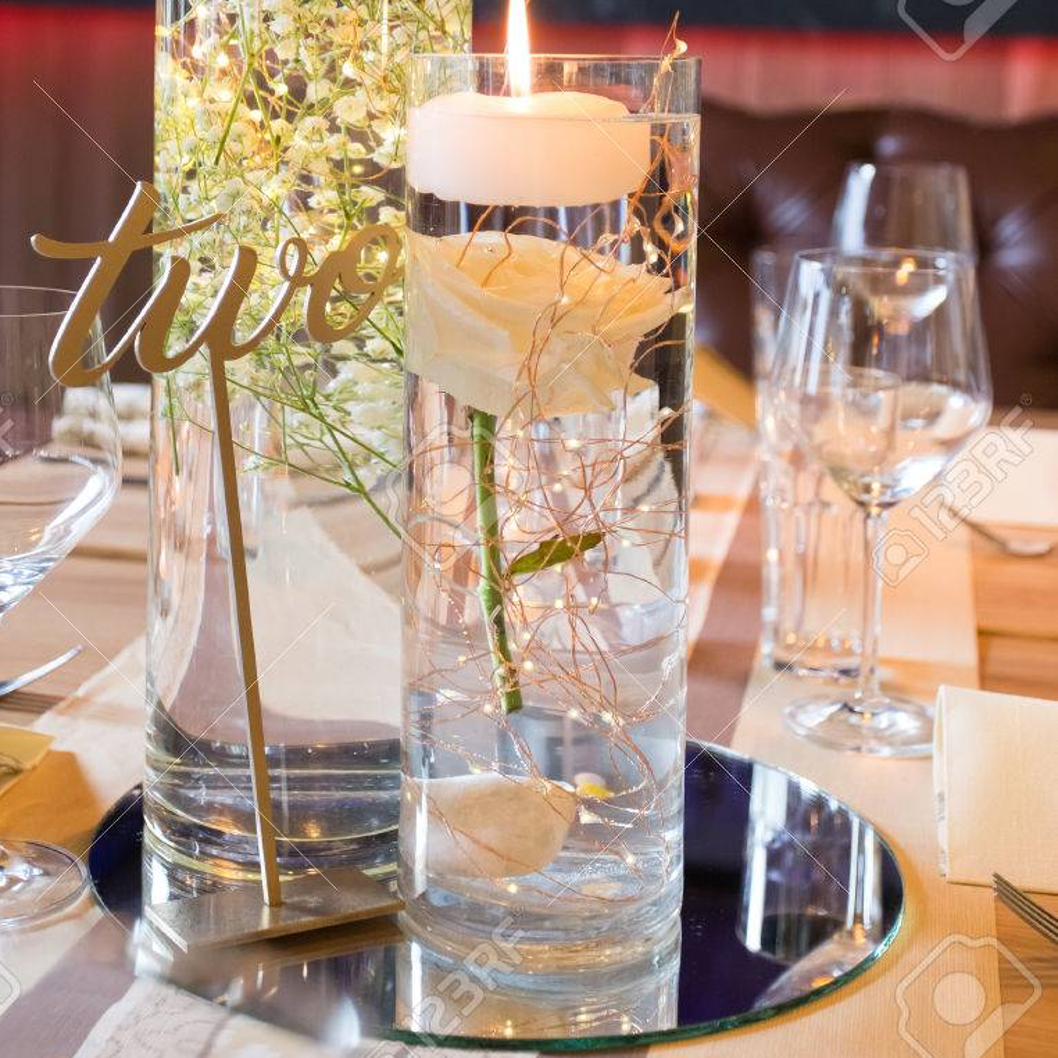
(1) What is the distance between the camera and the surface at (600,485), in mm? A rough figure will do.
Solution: 953 mm
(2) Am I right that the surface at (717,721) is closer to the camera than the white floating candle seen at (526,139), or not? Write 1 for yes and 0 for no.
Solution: 0
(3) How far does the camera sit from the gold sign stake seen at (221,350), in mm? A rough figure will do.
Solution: 980 mm
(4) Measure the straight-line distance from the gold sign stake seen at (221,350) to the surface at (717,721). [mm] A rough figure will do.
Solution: 346 mm
